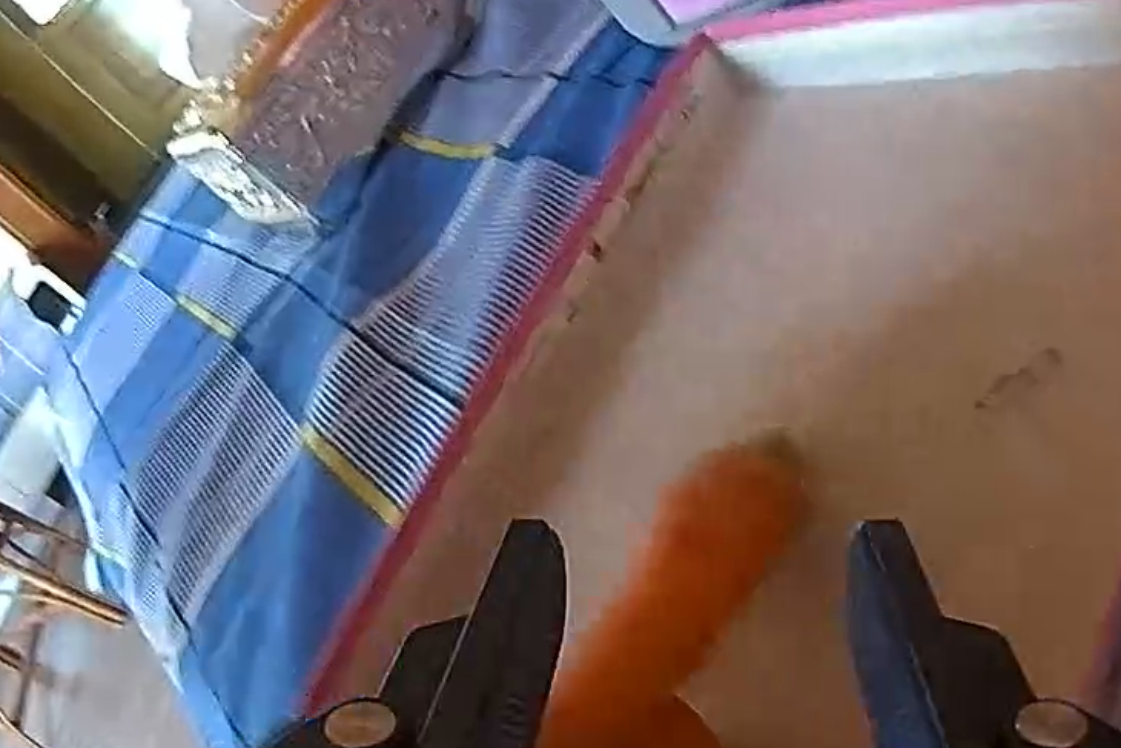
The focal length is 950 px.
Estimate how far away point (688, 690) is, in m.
0.203
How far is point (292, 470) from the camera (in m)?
0.364
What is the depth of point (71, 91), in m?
3.330
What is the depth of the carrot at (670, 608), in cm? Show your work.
True size ≈ 2.3 cm
Endpoints: (629, 578), (714, 641)
Size in pixels = √((714 − 629)² + (641 − 578)²) = 106 px
Distance = focal length × true size / size in pixels = 950 × 2.3 / 106 = 20.6 cm
